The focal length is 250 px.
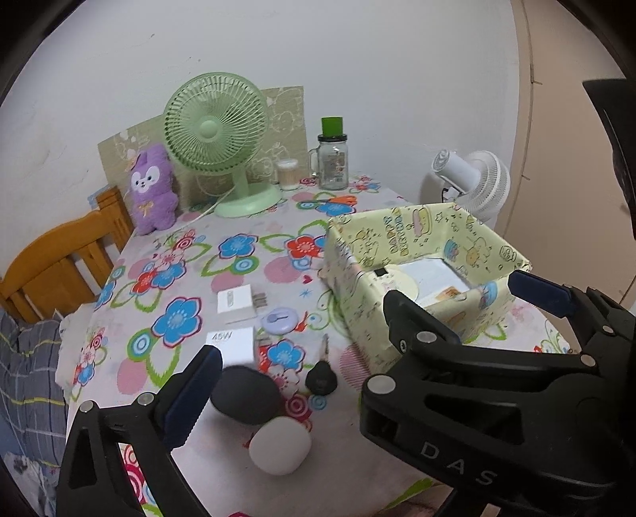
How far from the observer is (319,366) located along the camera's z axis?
23.8cm

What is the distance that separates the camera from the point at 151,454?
45 millimetres

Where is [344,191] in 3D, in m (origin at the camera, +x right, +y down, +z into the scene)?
(0.060, -0.219, 0.591)

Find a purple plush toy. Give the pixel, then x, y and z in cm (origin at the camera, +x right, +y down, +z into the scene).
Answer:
(153,191), at (-40.3, -20.9, 46.1)

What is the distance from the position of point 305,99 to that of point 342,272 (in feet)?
1.876

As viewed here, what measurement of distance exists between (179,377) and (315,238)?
0.367m

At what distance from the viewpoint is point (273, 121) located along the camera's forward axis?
55.6 cm

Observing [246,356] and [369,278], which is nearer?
[369,278]

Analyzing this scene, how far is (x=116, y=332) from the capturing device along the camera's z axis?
10.86 inches

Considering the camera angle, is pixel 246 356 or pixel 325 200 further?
pixel 325 200

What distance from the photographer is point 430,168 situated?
79.7cm

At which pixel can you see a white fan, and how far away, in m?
(477,179), 0.643 m

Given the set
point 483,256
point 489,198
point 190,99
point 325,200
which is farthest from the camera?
point 489,198

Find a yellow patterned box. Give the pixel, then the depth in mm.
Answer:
(361, 305), 201 mm

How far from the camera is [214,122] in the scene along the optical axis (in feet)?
1.111

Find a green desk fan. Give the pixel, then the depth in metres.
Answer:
(216, 131), 0.352 metres

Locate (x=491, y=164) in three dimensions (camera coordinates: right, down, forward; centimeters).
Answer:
(56.2, -37.3, 59.8)

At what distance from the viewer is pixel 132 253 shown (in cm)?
44.7

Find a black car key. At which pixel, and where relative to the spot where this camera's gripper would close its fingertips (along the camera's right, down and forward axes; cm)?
(321, 378), offset (0.1, 6.5, 9.8)

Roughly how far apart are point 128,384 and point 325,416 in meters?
0.247

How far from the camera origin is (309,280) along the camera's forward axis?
13.53 inches

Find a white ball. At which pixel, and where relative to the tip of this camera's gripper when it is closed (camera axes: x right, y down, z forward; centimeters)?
(280, 445), offset (-3.3, 10.5, 3.7)

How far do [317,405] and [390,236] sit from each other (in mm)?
216
